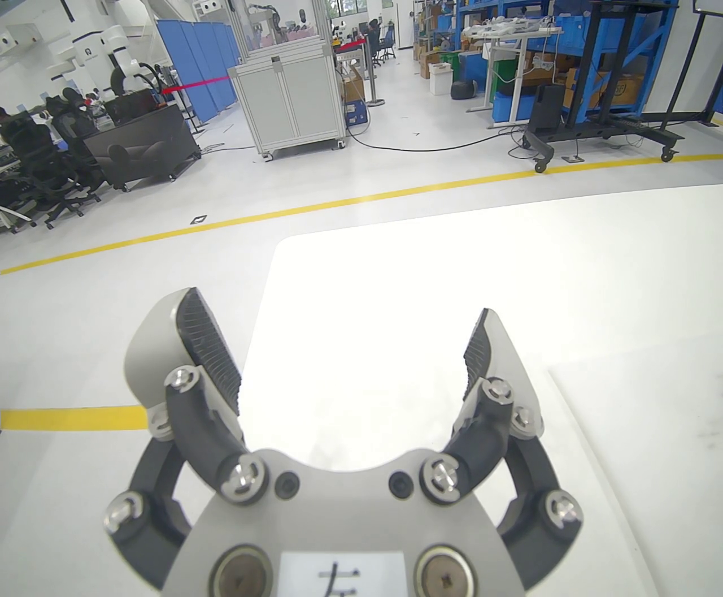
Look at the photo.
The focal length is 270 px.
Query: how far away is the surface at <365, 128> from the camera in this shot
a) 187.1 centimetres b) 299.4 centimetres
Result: b
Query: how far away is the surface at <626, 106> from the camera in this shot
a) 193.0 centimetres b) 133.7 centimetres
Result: a
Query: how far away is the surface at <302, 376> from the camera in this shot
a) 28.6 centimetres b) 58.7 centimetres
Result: a
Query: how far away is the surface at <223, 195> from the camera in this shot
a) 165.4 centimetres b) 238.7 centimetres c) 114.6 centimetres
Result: b
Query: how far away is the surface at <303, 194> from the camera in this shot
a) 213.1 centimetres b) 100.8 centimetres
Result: a
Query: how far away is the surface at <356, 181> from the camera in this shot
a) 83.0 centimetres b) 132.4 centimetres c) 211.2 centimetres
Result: c
